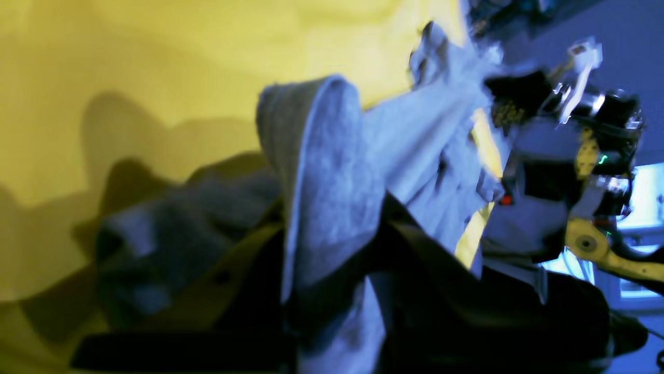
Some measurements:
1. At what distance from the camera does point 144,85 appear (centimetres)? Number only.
12.3
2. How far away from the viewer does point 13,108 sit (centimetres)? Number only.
9.2
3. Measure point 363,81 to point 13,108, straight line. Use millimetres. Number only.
237
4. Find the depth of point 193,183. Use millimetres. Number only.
135
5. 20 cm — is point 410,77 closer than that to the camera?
No
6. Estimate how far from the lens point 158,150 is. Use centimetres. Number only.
12.6
